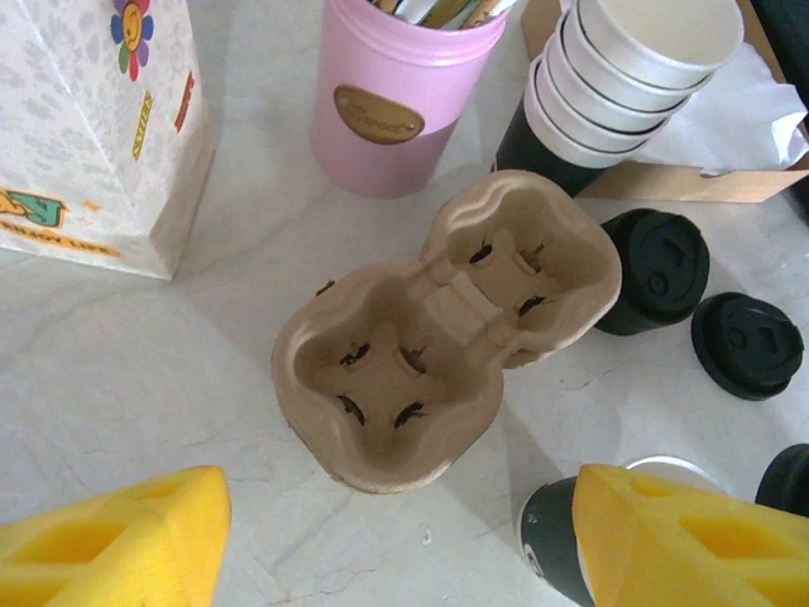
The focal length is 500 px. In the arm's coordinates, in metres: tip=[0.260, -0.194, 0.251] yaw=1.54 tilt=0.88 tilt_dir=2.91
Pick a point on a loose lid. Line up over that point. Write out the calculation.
Loose lid: pixel (789, 479)
Where the gripper would land: (308, 507)
Offset right in the picture ≈ 0.136 m
Offset up in the picture ≈ 0.005 m
Picture right, in the arm's axes = (cos(yaw), sin(yaw)) = (cos(1.54), sin(1.54)) = (0.031, 1.000)
Picture up, in the arm's axes = (-sin(yaw), cos(yaw)) = (-1.000, 0.031)
Move = offset right * picture right + offset up * picture up = 0.136 * (0.031, 1.000) + 0.005 * (-1.000, 0.031) = (-0.001, 0.136) m
Target = tip + move = (0.260, -0.194) + (-0.001, 0.136) = (0.259, -0.058) m
Distance to move = sqrt((-0.001)^2 + 0.136^2) = 0.136 m
Lined up already (within 0.02 m)? 0.136 >= 0.02, so no
